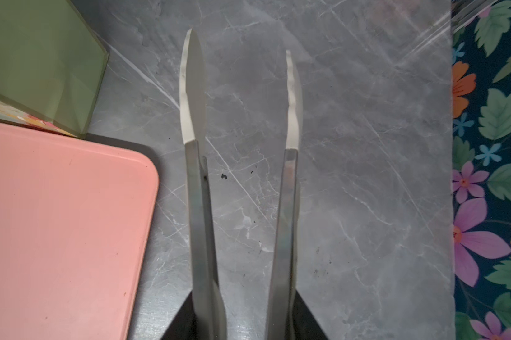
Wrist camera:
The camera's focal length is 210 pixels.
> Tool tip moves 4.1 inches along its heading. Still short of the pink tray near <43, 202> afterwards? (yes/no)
yes
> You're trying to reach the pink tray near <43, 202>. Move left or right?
left
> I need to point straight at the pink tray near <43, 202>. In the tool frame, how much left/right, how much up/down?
8.9 inches to the left and 1.6 inches down
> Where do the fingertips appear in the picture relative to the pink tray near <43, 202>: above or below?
below
